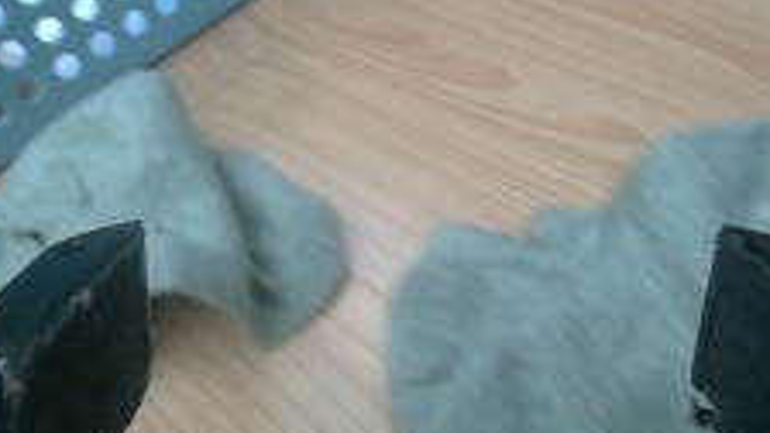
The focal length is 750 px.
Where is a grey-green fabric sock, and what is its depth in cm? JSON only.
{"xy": [245, 252], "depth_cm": 19.7}
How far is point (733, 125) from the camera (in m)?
0.205
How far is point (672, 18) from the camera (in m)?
0.274
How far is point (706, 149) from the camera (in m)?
0.199
